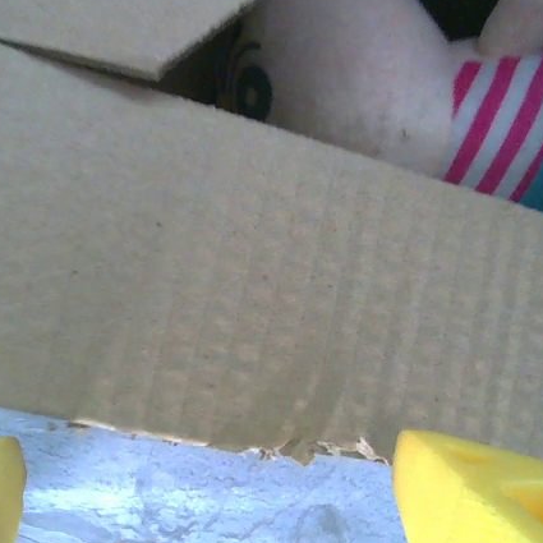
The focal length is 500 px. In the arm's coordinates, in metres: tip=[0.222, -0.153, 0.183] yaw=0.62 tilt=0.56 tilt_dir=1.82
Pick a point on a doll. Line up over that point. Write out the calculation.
Doll: at (341, 60)
Spot straight below the gripper: (132, 365)
Offset right in the picture ≈ 0.063 m
Offset up in the picture ≈ 0.115 m
Picture right, in the arm's axes = (cos(yaw), sin(yaw)) = (cos(0.62), sin(0.62)) = (0.814, 0.581)
Picture up, in the arm's axes = (-sin(yaw), cos(yaw)) = (-0.581, 0.814)
Move = offset right × picture right + offset up × picture up = 0.063 × (0.814, 0.581) + 0.115 × (-0.581, 0.814) = (-0.016, 0.130) m
Goal = tip + move = (0.222, -0.153) + (-0.016, 0.130) = (0.206, -0.023) m
Length of the move = √((-0.016)² + 0.130²) = 0.131 m
Lined up before the move (within 0.02 m)? 0.131 ≥ 0.02, so no
